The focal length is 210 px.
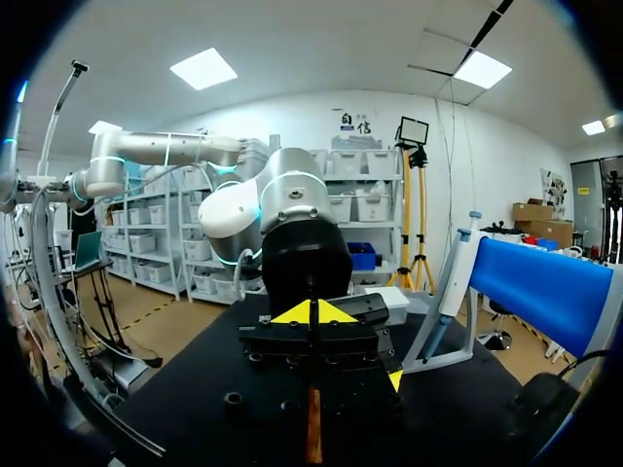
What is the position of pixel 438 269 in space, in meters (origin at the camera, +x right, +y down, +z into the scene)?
(1.548, 0.541, 2.220)

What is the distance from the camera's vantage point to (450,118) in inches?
81.29

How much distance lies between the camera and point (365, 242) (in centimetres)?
226.0

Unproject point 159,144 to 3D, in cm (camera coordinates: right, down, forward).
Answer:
(-43.2, -22.8, 41.0)

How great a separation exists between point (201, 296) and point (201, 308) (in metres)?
0.170

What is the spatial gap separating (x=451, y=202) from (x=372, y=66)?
1833 millimetres

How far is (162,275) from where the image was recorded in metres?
2.251

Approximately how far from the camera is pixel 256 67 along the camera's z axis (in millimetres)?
1658

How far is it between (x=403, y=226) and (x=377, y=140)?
45.50 inches

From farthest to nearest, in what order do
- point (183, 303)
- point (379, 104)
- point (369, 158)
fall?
1. point (379, 104)
2. point (183, 303)
3. point (369, 158)

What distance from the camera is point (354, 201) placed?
177.4 cm

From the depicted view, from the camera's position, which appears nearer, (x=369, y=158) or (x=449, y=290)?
(x=449, y=290)

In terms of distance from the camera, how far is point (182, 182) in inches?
78.37

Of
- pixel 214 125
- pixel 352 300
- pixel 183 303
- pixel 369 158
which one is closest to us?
pixel 352 300

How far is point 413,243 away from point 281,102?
2406 mm

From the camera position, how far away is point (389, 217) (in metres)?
2.143

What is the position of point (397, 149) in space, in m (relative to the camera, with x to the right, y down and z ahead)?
(0.747, -0.709, 1.676)

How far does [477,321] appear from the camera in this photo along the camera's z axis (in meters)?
1.387

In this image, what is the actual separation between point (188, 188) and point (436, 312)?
7.930 feet

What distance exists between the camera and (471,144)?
2.056 metres

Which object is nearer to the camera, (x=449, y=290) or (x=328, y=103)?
(x=449, y=290)

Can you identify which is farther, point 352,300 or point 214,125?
point 214,125

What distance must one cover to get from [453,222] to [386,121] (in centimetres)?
150.6
